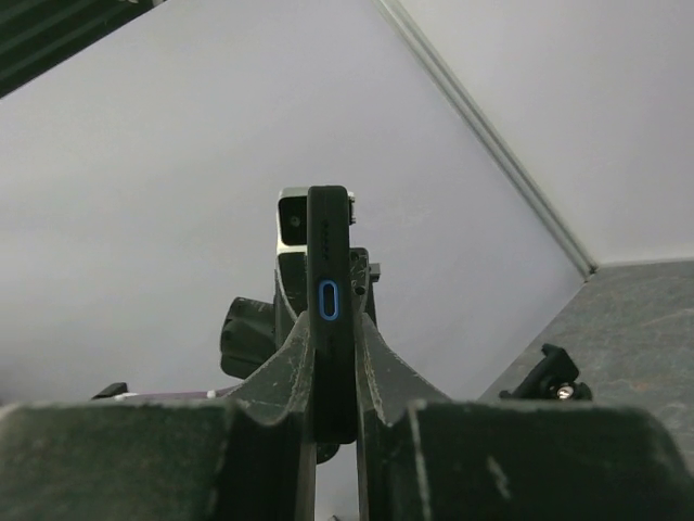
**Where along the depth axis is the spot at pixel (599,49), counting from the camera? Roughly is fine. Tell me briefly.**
61 centimeters or so.

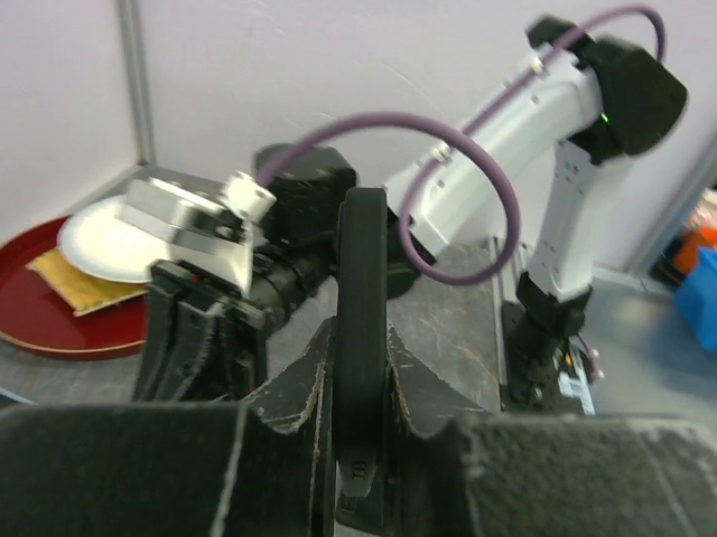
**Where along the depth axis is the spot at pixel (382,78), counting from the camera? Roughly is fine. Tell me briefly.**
75 centimeters or so.

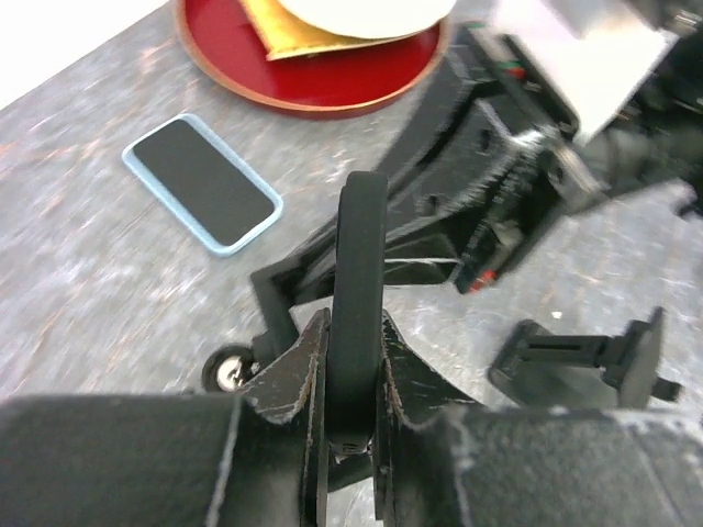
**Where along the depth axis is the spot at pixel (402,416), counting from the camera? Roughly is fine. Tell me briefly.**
6 centimeters or so.

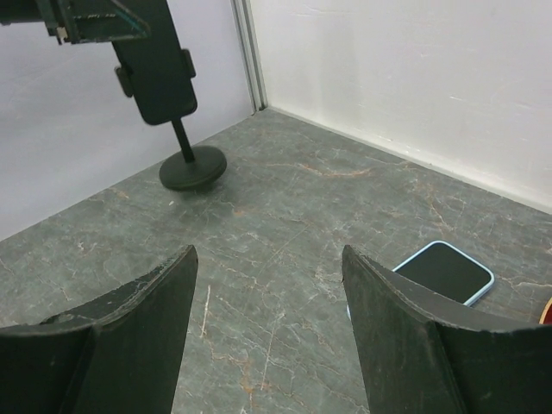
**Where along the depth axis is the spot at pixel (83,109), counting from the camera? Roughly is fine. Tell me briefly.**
62 centimeters or so.

